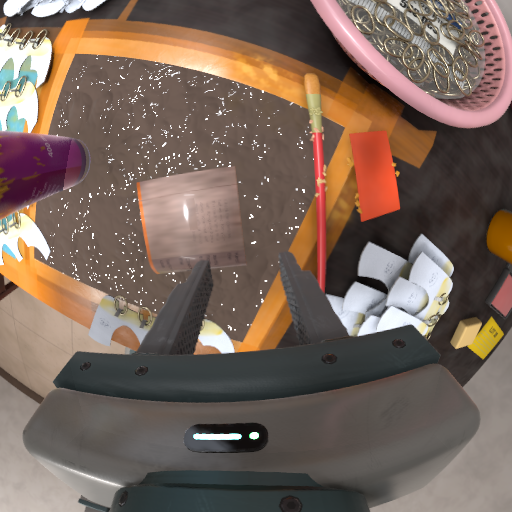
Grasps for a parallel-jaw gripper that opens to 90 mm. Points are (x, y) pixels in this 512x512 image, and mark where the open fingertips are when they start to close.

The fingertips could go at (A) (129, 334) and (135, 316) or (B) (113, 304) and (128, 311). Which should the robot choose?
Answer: B

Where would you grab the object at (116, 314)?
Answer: [[104, 302], [137, 315]]

